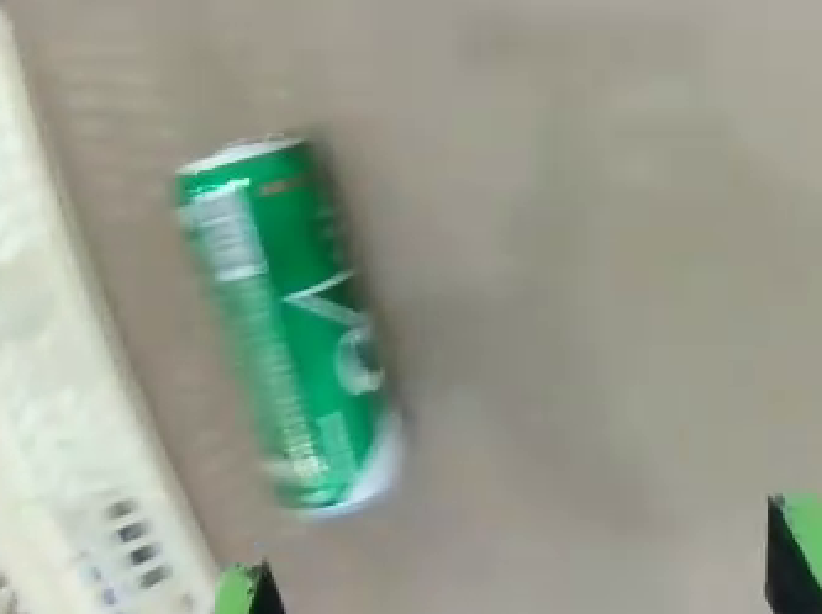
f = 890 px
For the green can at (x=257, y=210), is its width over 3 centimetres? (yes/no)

yes

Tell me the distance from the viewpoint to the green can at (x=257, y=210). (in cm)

27.5

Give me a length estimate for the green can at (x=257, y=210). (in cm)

13.0

